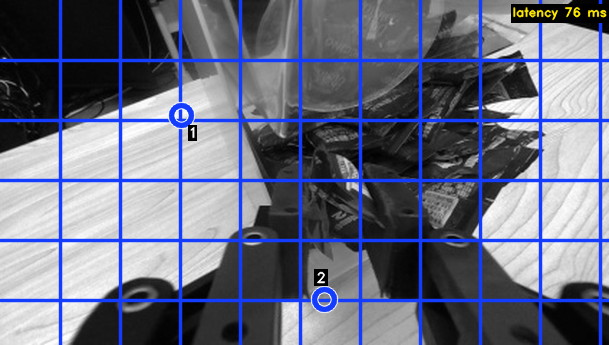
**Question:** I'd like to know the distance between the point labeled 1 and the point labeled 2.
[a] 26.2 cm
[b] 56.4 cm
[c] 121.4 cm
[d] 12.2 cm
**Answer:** [a]

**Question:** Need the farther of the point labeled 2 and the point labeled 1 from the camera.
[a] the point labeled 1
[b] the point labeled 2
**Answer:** [a]

